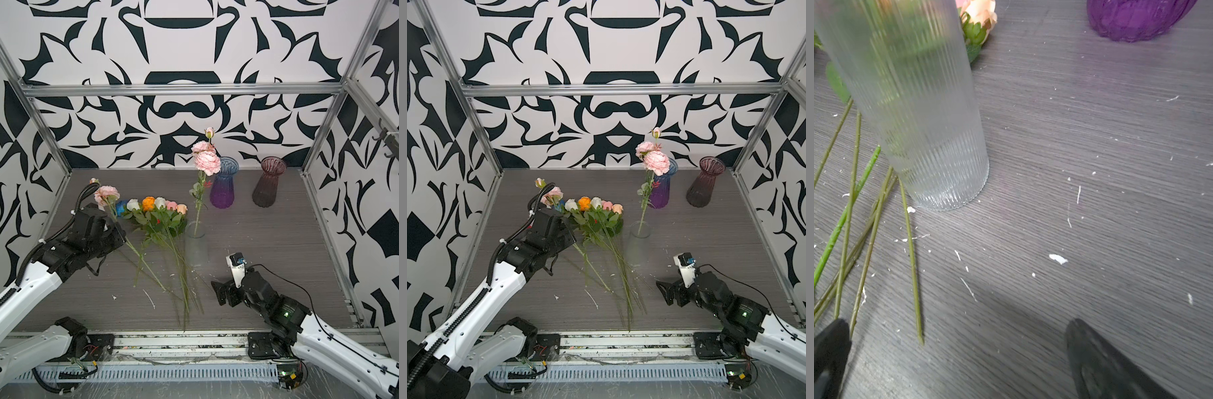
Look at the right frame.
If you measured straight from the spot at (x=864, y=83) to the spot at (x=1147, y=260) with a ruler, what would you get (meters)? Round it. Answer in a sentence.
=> In the real scene, the spot at (x=864, y=83) and the spot at (x=1147, y=260) are separated by 0.22 m, point to point.
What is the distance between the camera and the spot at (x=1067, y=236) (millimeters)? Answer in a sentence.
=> Looking through the camera, the spot at (x=1067, y=236) is about 197 mm away.
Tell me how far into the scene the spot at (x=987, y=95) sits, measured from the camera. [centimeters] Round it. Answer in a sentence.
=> The range from the camera to the spot at (x=987, y=95) is 27 cm.
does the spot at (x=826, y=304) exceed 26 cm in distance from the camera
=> Nope.
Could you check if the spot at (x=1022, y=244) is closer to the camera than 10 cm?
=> Nope.
